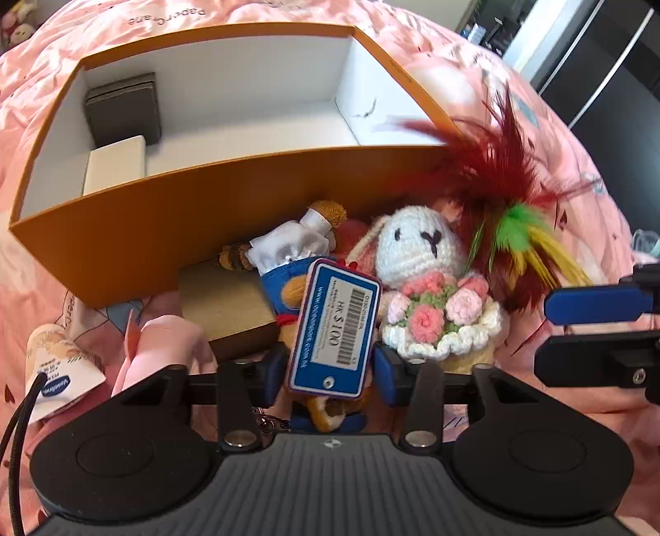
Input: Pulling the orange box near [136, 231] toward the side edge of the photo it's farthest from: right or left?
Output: Right.
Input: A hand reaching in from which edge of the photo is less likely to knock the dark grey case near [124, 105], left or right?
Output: Right.
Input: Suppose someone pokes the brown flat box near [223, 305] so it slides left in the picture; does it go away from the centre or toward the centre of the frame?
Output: Away from the centre.
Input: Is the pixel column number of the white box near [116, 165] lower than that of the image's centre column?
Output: Yes.
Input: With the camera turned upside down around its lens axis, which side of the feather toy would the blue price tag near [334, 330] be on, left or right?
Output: Right.
